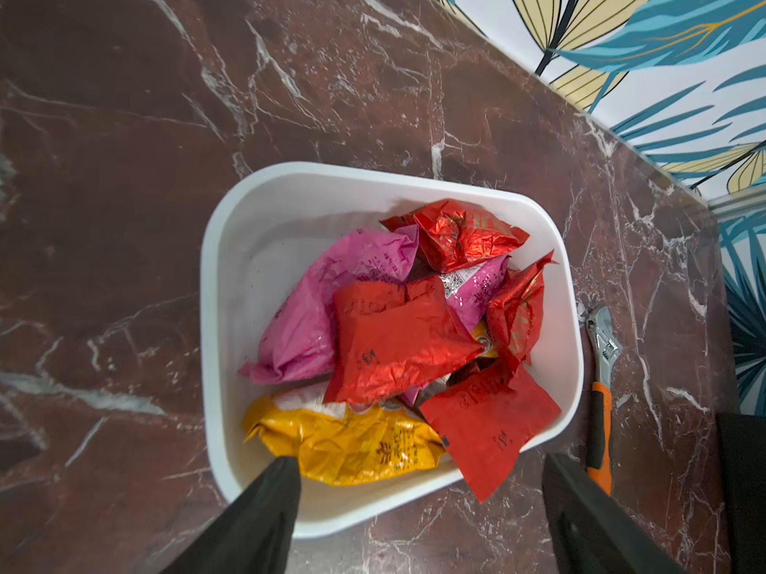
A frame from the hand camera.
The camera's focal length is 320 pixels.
**lateral delta fingertips to the wrench @ (600,387)**
Around 7.6 in to the right.

**Is the yellow bag @ (350,443) left or right of the robot hand?**
Looks like left.

**By how much should the gripper move forward to bring its tips level with the wrench @ (600,387)?**
7.8 in or so.

